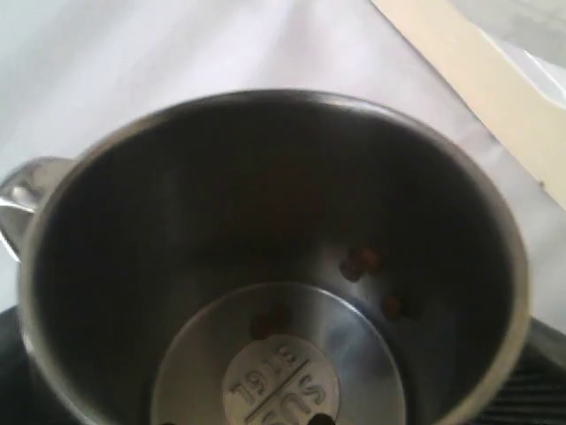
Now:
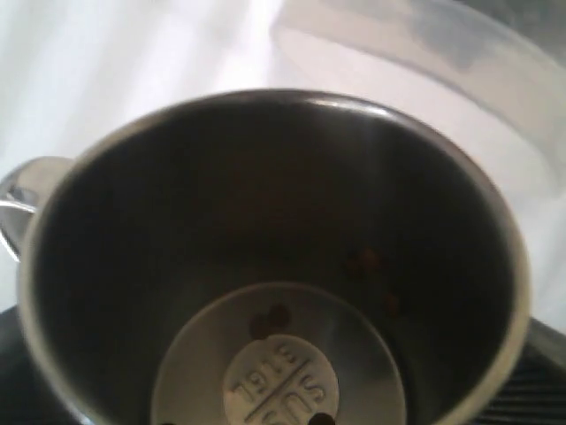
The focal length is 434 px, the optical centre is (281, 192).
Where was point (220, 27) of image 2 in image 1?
out of view
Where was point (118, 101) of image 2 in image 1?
[110, 15]
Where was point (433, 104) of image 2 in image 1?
[426, 119]
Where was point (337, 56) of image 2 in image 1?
[348, 43]
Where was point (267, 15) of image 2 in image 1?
out of view
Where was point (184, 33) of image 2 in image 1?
out of view
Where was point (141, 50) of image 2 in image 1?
out of view
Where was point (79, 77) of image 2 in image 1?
out of view
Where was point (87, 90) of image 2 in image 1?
out of view
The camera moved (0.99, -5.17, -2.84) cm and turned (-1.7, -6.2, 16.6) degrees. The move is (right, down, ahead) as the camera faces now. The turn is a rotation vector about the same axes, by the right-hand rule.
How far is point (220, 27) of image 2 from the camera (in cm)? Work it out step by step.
Match in image 1: out of view, so can't triangulate
Depth by eye ≈ 56.7 cm
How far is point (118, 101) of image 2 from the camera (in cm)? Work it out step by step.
Match in image 1: (110, 15)
Lens distortion: small
Corrected for the turn = (110, 15) rotated by (1.7, 6.2, -16.6) degrees = (117, 56)
Shift in y = 56 − 101 = -45 px
Pixels from centre = 56 − 192 = -136 px
Depth = (focal length × move down − pixels from centre × move ahead) / shift = (434 × (-5.17) − (-136) × (-2.84)) / (-45) = (-2243.78 − 386.24) / (-45) = -2630.02 / (-45) = 58.4 cm
